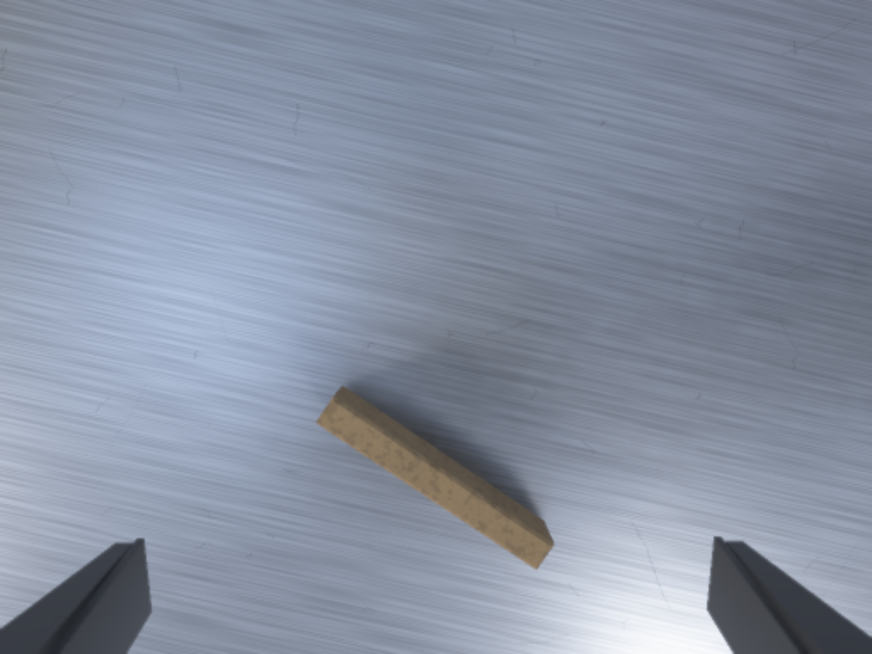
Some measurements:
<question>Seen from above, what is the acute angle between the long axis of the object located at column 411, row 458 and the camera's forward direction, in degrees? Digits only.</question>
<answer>53</answer>
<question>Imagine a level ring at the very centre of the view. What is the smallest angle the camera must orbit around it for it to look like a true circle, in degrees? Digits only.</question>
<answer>4</answer>
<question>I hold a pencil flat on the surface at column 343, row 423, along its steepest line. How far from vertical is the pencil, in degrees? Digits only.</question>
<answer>90</answer>
